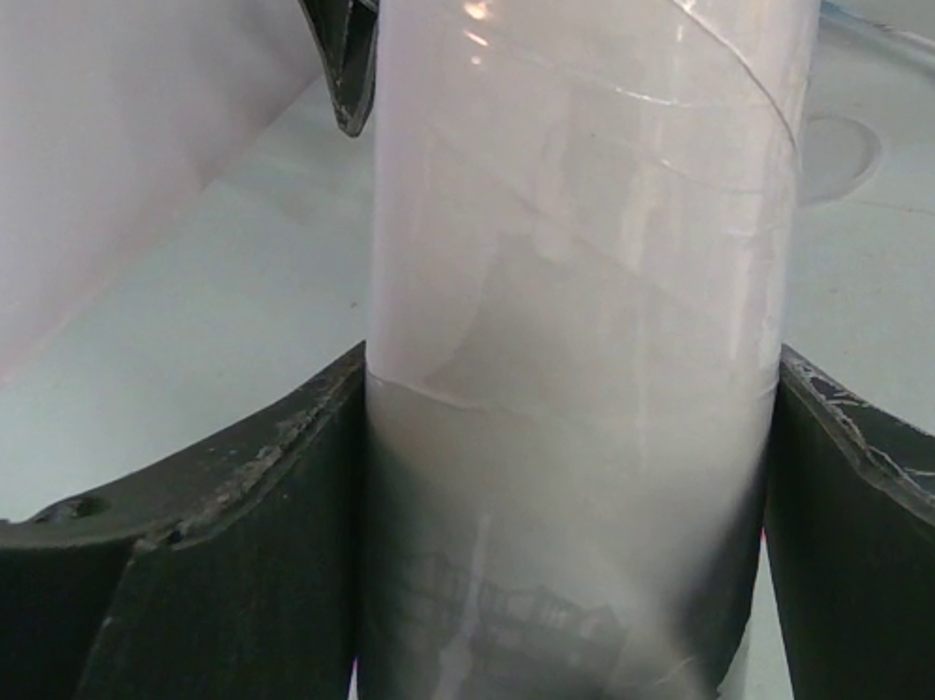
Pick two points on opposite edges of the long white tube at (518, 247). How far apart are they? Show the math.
Physical span ≈ 5.2 cm
Edge pixels: (375, 243), (784, 257)
Apparent span = √((784 − 375)² + (257 − 243)²) = 409 px
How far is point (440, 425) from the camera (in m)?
0.099
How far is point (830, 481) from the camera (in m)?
0.097
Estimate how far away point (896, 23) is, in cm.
46.7
